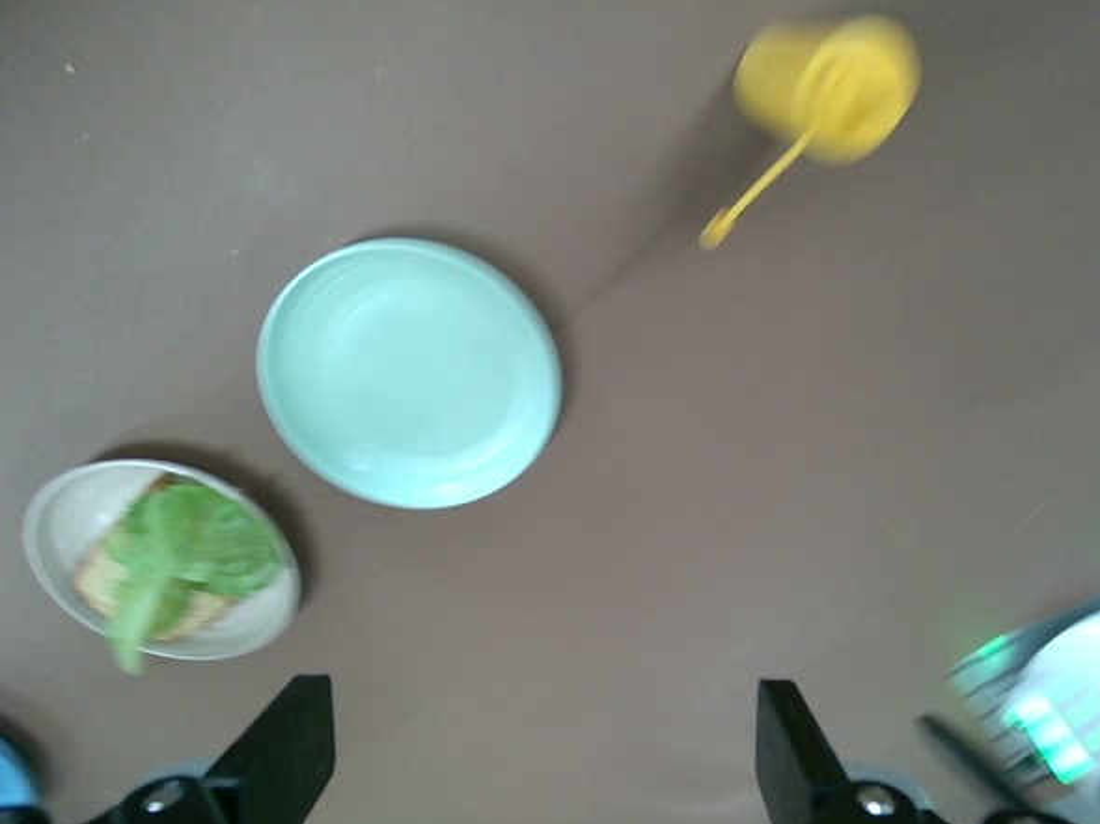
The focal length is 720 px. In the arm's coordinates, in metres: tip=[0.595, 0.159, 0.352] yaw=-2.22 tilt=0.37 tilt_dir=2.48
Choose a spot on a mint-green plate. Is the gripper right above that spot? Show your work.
Mint-green plate: at (407, 373)
Going straight down, the gripper lands at: (581, 271)
Offset right in the picture ≈ -0.125 m
Offset up in the picture ≈ -0.071 m
Picture right, in the arm's axes = (cos(yaw), sin(yaw)) = (cos(-2.22), sin(-2.22)) = (-0.605, -0.797)
Picture up, in the arm's axes = (-sin(yaw), cos(yaw)) = (0.797, -0.605)
Move = offset right * picture right + offset up * picture up = -0.125 * (-0.605, -0.797) + (-0.071) * (0.797, -0.605) = (0.019, 0.143) m
Target = tip + move = (0.595, 0.159) + (0.019, 0.143) = (0.614, 0.302) m
Distance to move = sqrt(0.019^2 + 0.143^2) = 0.144 m
Lined up (within 0.02 m)? 0.144 >= 0.02, so no
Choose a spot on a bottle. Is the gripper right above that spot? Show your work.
Bottle: at (828, 86)
Going straight down, the gripper lands at: (581, 271)
Offset right in the picture ≈ 0.106 m
Offset up in the picture ≈ 0.117 m
Picture right, in the arm's axes = (cos(yaw), sin(yaw)) = (cos(-2.22), sin(-2.22)) = (-0.605, -0.797)
Picture up, in the arm's axes = (-sin(yaw), cos(yaw)) = (0.797, -0.605)
Move = offset right * picture right + offset up * picture up = 0.106 * (-0.605, -0.797) + 0.117 * (0.797, -0.605) = (0.029, -0.155) m
Target = tip + move = (0.595, 0.159) + (0.029, -0.155) = (0.624, 0.004) m
Distance to move = sqrt(0.029^2 + (-0.155)^2) = 0.158 m
Lined up (within 0.02 m)? 0.158 >= 0.02, so no
